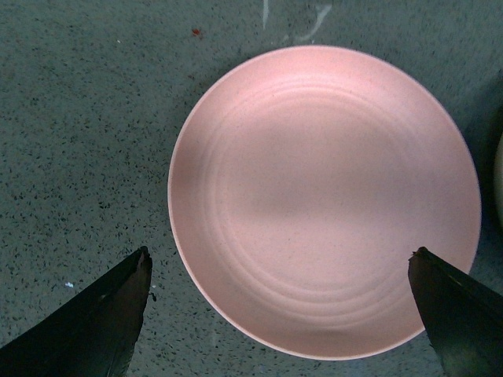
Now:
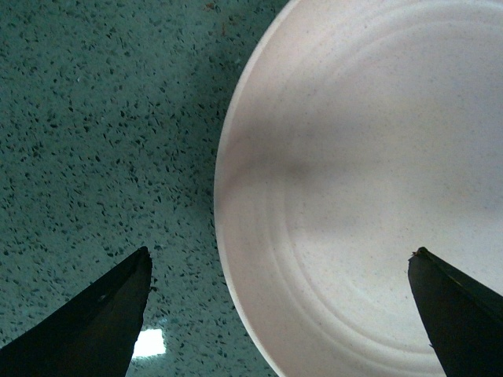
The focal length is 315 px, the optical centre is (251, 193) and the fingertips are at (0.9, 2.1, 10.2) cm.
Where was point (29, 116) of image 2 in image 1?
[74, 120]
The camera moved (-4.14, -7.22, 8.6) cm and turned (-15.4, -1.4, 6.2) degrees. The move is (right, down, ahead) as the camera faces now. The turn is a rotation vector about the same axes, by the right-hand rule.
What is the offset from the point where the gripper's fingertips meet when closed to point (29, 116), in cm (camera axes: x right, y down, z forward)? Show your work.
Same point in image 1: (74, 120)
Lens distortion: small
With the camera's turn undone = (74, 120) rotated by (15.4, 1.4, -6.2) degrees = (55, 46)
Parallax in y = 46 - 116 = -70 px
Pixels from centre = 46 - 193 = -147 px
Depth = (focal length × move down - pixels from centre × move ahead) / parallax = (315 × (-7.22) - (-147) × 8.6) / (-70) = (-2274.3 - (-1264.2)) / (-70) = -1010.1 / (-70) = 14.4 cm
Right of the camera ≈ -10.3 cm
Down from the camera ≈ -3.5 cm
Offset = (right, down, depth) - fingertips = (-10.3, -3.5, 14.4) - (0.9, 2.1, 10.2) = (-11.2, -5.6, 4.2) cm
Between the fingers? no
